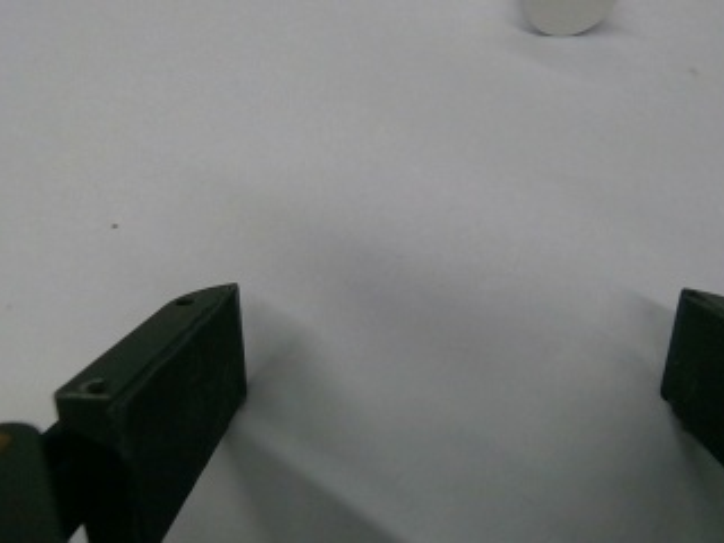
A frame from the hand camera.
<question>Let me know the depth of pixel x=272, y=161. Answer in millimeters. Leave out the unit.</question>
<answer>130</answer>
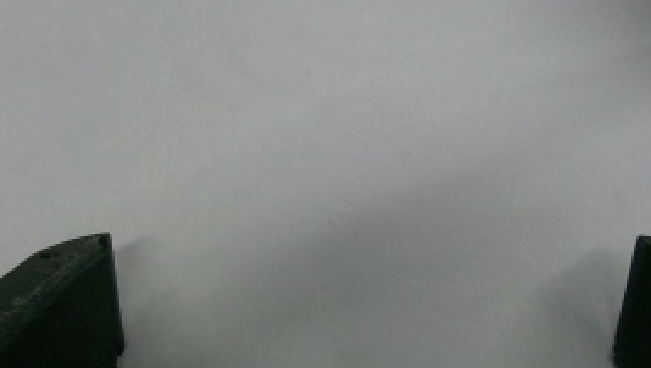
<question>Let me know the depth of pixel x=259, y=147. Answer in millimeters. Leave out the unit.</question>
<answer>122</answer>
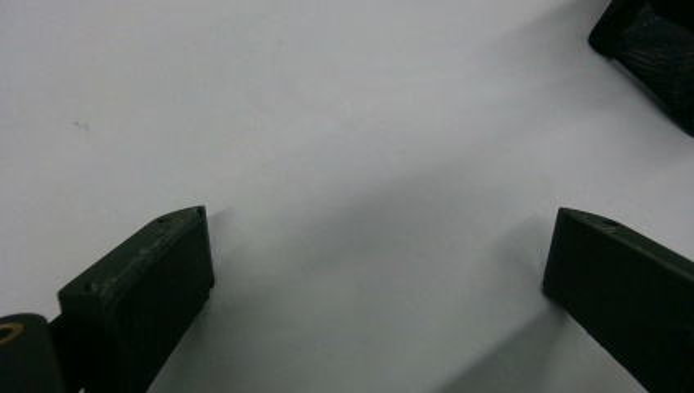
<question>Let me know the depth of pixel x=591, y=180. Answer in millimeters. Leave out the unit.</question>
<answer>101</answer>
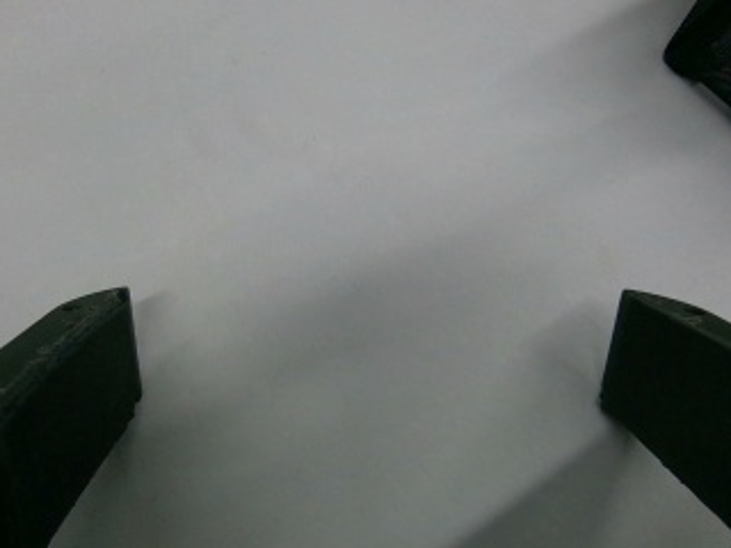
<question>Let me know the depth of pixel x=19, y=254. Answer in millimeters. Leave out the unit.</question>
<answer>99</answer>
